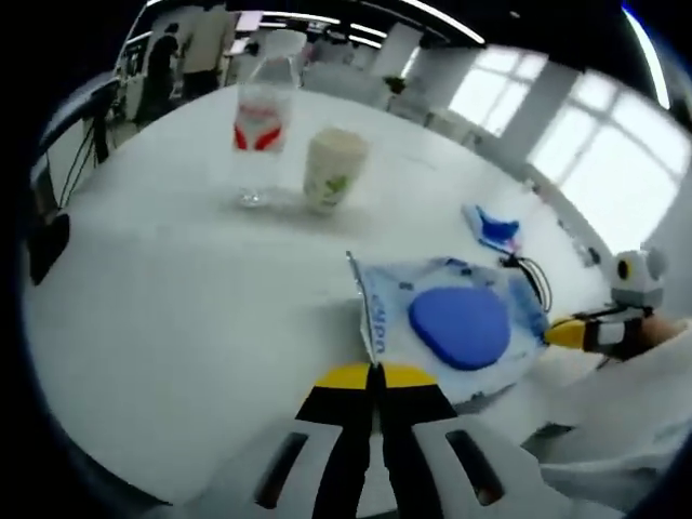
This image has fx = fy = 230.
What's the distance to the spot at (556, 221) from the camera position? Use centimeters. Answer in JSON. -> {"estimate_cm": 106.0}
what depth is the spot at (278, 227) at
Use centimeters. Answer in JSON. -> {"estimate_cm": 21.2}
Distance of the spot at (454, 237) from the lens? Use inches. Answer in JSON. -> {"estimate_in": 12.9}
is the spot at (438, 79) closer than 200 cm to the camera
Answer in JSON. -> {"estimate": false}
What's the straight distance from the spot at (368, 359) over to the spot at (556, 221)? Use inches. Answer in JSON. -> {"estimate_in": 59.7}
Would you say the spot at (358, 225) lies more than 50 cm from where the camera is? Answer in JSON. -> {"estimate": false}
